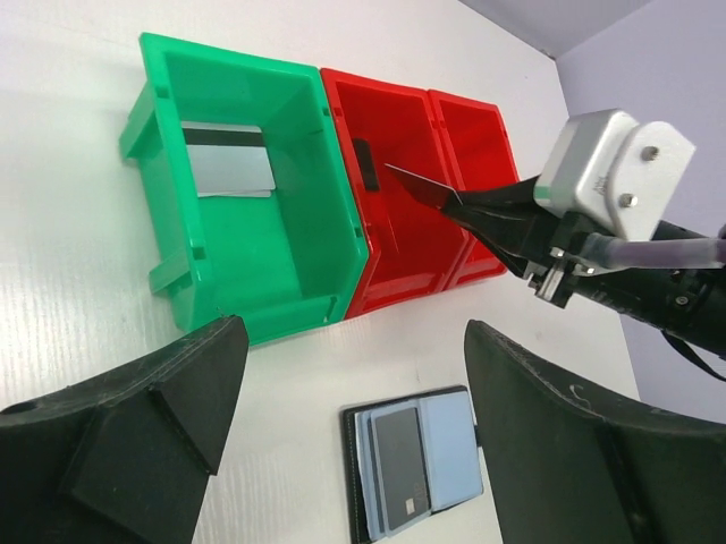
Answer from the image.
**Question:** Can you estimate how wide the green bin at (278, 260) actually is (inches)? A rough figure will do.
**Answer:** I'd say 5 in.

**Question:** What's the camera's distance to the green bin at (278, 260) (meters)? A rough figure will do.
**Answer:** Roughly 0.34 m from the viewpoint.

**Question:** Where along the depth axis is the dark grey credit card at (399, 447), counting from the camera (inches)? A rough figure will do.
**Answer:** Around 14 in.

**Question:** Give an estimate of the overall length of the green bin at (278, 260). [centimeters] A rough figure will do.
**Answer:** Maybe 18 cm.

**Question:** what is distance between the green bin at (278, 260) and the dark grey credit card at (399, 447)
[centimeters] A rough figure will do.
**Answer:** About 18 cm, straight-line.

